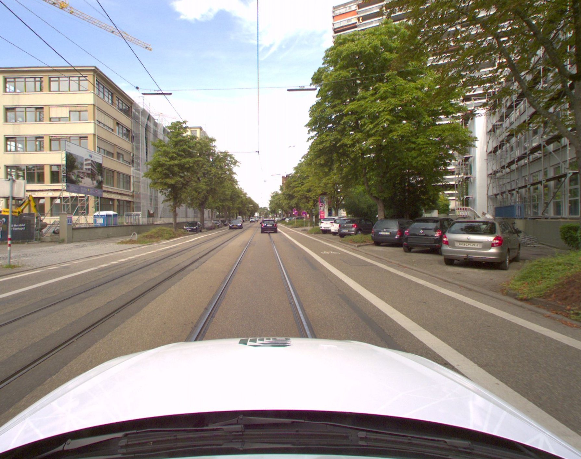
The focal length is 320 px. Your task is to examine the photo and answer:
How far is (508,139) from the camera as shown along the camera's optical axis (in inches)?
1047

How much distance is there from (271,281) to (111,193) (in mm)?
44397

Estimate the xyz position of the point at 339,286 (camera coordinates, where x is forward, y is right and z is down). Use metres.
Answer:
(7.17, 1.04, 1.24)

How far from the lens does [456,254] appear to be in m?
9.80

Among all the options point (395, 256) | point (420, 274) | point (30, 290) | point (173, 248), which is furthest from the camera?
point (173, 248)

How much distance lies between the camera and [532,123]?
37.9 feet

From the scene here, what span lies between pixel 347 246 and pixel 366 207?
74.0 ft

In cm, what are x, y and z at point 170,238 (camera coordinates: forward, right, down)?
(2640, -1039, 75)

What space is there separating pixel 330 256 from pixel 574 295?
7.58 meters

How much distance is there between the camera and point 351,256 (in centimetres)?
1264

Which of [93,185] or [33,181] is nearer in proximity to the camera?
[93,185]

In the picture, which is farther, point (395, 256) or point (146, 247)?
point (146, 247)

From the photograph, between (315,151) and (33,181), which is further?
(33,181)

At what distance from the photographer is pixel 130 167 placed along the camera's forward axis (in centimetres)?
4951

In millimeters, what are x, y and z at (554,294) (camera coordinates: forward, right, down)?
(5855, 4430, 1066)

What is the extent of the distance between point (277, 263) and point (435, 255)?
660 centimetres

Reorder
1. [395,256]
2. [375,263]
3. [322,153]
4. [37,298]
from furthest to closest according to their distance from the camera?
[322,153]
[395,256]
[375,263]
[37,298]

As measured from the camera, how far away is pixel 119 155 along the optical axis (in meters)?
46.8

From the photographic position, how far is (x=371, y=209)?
3642 centimetres

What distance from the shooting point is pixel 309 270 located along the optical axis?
903 centimetres

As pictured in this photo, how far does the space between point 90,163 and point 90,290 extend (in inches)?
819

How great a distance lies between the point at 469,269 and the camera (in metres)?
9.58

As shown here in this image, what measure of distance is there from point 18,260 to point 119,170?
38337 millimetres
